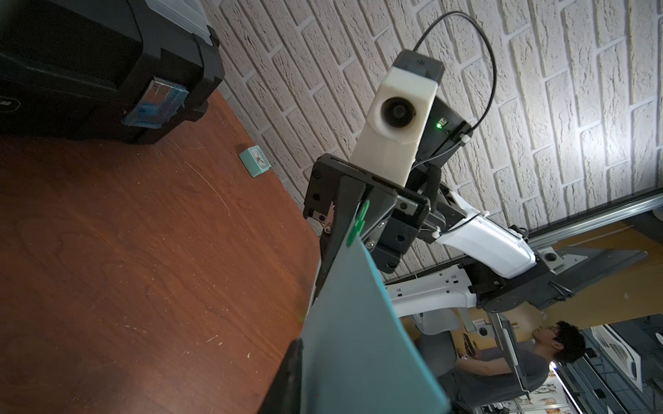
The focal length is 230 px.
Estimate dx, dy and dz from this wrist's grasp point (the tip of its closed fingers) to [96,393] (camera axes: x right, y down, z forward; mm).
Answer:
(-215, 106, 120)

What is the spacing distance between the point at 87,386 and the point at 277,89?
61.0 centimetres

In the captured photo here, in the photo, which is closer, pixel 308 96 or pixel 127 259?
pixel 127 259

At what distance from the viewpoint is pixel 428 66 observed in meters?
0.164

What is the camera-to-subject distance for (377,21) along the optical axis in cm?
51.8

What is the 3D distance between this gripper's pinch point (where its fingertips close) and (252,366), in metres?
0.341

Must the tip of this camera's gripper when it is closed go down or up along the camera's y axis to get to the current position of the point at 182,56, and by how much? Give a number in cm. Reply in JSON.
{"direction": "up", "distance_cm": 20.8}

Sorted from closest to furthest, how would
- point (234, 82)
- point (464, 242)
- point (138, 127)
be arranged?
point (138, 127) → point (464, 242) → point (234, 82)

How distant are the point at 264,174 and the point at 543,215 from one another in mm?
784

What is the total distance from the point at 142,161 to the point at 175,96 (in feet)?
0.427

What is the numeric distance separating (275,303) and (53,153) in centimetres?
36.8

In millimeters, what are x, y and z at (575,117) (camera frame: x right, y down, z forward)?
(575, -210, 538)

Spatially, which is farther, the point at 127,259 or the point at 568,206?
the point at 568,206

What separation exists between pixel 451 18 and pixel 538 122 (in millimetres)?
310

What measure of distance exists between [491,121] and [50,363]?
31.89 inches

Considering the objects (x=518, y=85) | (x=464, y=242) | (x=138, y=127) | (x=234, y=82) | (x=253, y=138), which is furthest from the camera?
(x=253, y=138)

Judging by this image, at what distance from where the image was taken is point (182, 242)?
13.61 inches

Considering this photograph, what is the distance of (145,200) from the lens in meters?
0.324

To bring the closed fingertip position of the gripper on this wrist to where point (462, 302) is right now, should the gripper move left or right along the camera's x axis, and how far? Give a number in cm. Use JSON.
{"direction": "right", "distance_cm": 24.8}

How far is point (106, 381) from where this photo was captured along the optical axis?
22.5cm

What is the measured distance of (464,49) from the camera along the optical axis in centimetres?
51.3

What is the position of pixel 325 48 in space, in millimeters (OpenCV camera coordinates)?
(-3, -369, 555)

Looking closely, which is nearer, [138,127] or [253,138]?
[138,127]

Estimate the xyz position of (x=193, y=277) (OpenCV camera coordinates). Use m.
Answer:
(-0.193, 0.088, 0.339)

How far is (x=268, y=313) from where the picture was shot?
17.16 inches

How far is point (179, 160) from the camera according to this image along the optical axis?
1.307 feet

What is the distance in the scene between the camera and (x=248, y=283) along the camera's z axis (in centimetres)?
42.4
